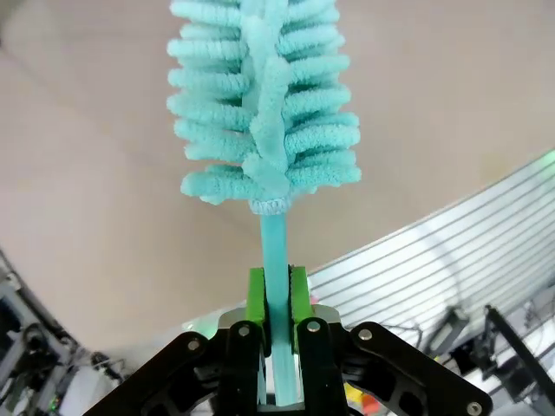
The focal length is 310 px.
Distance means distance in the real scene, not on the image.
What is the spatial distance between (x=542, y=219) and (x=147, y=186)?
2.403 ft

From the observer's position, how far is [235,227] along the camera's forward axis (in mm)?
308

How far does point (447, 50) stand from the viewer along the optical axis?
9.81 inches

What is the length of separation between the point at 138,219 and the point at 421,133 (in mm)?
297

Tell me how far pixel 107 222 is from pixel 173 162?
98mm

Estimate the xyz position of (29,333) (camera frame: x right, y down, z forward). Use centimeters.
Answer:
(-144.7, 64.2, 128.1)

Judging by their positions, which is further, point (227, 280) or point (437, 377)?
point (227, 280)

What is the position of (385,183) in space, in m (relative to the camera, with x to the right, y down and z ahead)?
(0.102, -0.038, 0.304)

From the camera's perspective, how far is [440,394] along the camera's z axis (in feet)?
0.23

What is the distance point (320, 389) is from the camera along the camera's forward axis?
76 millimetres

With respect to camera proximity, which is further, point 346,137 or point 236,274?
point 236,274

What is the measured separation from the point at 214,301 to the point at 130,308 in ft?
0.35

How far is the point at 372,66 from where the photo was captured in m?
0.25

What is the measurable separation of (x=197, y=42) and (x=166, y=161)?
0.20 m

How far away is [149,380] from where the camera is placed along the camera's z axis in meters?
0.08

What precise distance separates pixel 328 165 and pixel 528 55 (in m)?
0.35

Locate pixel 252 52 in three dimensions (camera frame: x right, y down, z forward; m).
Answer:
(-0.010, -0.053, 0.089)

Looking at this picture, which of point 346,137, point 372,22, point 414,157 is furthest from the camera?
point 414,157

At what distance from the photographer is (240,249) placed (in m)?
0.32

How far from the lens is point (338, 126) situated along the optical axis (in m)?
0.10

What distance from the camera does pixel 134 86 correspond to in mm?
239

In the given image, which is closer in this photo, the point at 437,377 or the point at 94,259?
the point at 437,377

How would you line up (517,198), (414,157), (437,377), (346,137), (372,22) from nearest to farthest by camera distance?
(437,377) → (346,137) → (372,22) → (414,157) → (517,198)
